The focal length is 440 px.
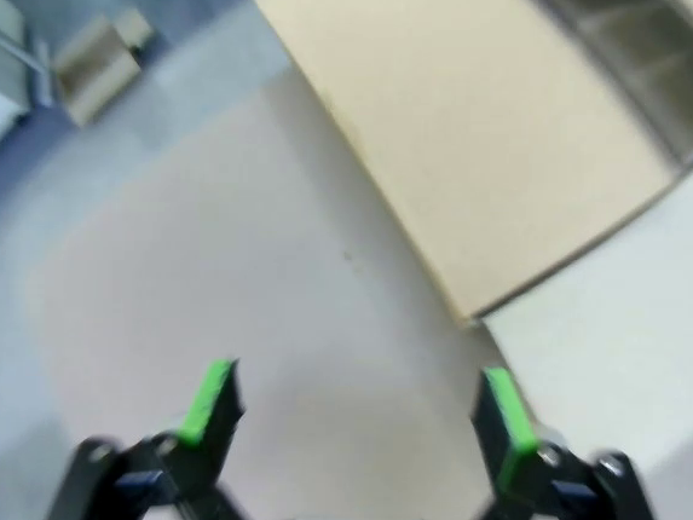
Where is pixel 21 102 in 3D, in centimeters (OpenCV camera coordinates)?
(-135.6, -66.9, 139.5)

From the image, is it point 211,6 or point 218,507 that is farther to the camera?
point 211,6

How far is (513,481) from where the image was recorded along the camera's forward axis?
9.0 centimetres

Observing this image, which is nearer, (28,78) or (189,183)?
(189,183)

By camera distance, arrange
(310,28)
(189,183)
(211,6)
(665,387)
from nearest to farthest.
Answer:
(665,387)
(310,28)
(189,183)
(211,6)

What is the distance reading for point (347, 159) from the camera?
339mm

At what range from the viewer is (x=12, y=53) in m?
1.347

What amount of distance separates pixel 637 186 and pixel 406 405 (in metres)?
0.211

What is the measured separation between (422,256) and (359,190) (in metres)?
0.133

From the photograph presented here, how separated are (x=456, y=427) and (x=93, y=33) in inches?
73.45

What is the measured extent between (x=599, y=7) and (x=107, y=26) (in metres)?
1.739

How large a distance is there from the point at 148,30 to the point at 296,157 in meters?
1.410

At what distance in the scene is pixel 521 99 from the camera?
0.200 m

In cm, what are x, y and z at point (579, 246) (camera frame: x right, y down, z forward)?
(11.0, -0.7, 18.8)

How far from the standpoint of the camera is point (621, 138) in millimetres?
184

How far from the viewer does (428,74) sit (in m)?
0.215

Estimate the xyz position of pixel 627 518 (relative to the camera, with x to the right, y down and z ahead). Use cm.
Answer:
(6.1, 5.5, 6.9)

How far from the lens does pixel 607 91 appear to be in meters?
0.191

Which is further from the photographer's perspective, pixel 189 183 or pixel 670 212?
pixel 189 183

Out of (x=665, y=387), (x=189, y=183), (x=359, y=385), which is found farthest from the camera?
(x=189, y=183)

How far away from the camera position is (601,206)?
0.185 metres

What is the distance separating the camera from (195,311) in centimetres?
34.3

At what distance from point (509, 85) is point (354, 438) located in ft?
0.837
